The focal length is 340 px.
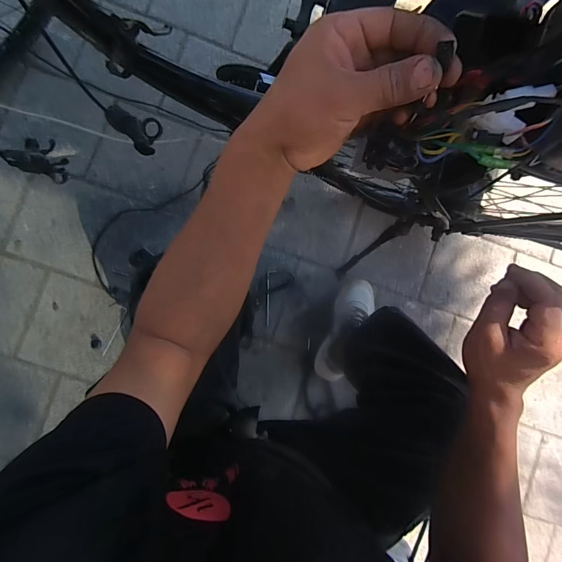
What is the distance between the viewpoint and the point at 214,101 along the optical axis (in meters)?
0.542

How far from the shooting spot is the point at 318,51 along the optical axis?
0.231 meters

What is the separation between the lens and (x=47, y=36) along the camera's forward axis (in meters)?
0.768

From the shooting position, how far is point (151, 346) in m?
0.309

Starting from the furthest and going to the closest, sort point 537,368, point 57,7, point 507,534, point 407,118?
point 57,7
point 507,534
point 537,368
point 407,118

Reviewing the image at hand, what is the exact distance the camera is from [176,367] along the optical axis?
309mm

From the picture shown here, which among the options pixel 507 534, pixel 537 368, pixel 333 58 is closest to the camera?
pixel 333 58

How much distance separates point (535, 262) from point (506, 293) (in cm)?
76.3

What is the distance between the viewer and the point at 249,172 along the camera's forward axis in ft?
0.905

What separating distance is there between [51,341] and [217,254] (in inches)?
27.56

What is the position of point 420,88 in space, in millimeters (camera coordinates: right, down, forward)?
(91, -126, 225)

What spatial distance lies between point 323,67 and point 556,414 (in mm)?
1188

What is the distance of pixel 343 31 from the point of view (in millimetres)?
229

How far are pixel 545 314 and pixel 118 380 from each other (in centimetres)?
38.1

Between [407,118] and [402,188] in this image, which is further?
[402,188]

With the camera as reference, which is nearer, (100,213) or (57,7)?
(57,7)

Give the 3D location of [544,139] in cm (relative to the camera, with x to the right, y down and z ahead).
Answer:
(18.0, -9.7, 23.4)

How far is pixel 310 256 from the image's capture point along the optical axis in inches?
34.61

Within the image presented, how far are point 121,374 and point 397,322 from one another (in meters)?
0.469

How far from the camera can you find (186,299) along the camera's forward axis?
0.308 metres

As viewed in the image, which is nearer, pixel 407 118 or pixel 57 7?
pixel 407 118

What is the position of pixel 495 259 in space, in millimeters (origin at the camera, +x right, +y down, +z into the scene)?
(580, -59, 927)

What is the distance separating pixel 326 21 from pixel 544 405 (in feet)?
3.797
